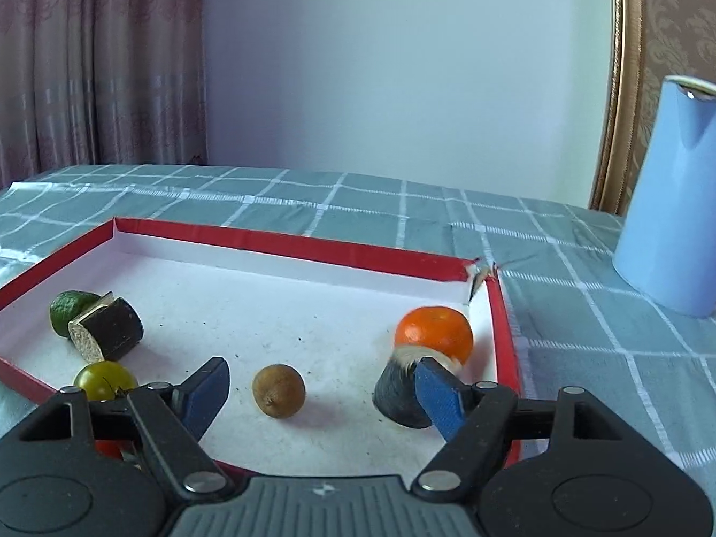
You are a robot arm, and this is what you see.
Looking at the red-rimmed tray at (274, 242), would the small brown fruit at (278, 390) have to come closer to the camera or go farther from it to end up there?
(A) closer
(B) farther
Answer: B
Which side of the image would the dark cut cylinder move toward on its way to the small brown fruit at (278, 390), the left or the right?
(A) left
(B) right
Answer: A
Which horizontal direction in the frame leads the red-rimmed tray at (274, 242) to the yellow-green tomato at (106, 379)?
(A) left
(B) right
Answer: A
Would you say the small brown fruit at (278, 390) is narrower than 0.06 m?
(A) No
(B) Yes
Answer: B
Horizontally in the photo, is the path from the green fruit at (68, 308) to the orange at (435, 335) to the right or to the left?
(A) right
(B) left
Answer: A
